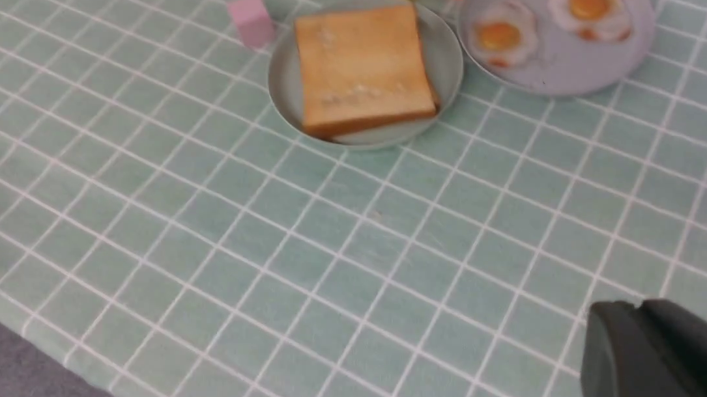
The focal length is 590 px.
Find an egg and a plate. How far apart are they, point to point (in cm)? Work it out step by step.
Egg: pixel (588, 10), depth: about 59.0 cm
Plate: pixel (573, 67), depth: about 56.5 cm
Difference across the image: about 6.6 cm
Depth difference = 59.0 - 56.5 = 2.5 cm
Total distance = sqrt(difference across the image^2 + depth difference^2) = sqrt(6.6^2 + 2.5^2) = 7.1 cm
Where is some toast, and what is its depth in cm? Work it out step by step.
Pixel: (367, 91)
Edge pixels: (302, 79), (424, 64)
Apparent size = sqrt((424 - 302)^2 + (79 - 64)^2) = 123 px
Actual size: about 11.0 cm
Depth = focal length * actual size / apparent size = 590 * 11.0 / 123 = 52.8 cm
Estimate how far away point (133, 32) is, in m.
0.657
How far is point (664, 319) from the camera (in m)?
0.099
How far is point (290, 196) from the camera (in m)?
0.530
